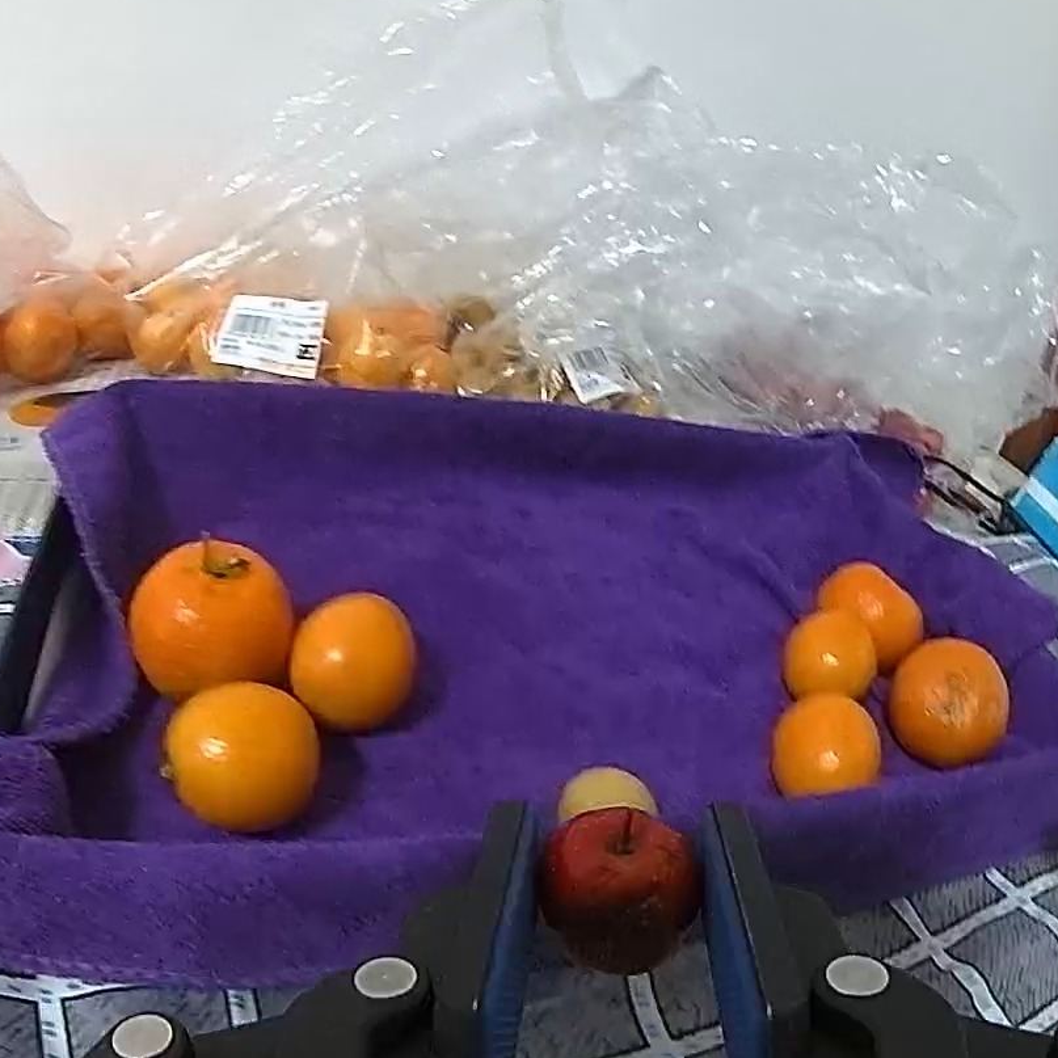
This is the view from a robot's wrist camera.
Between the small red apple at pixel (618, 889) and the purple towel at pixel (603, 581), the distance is 0.193 m.
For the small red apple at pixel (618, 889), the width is 0.022 m.
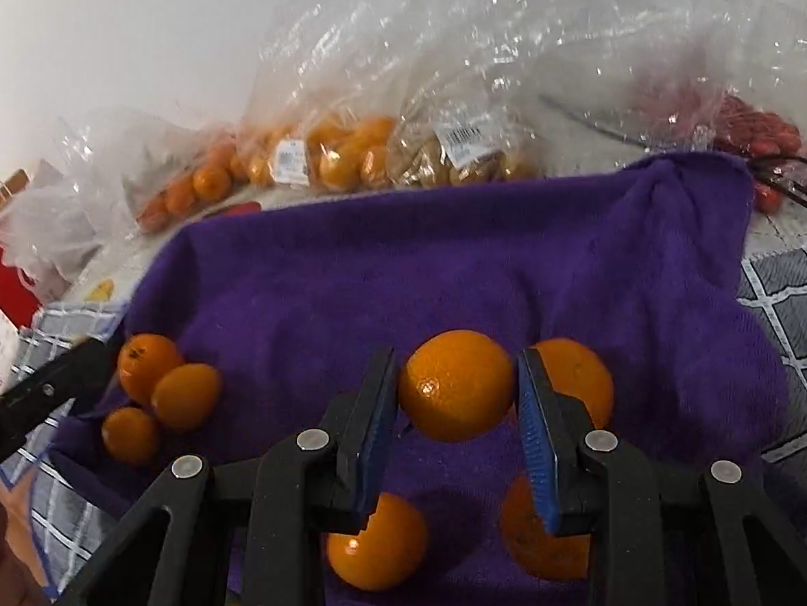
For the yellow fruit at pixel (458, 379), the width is 0.031 m.
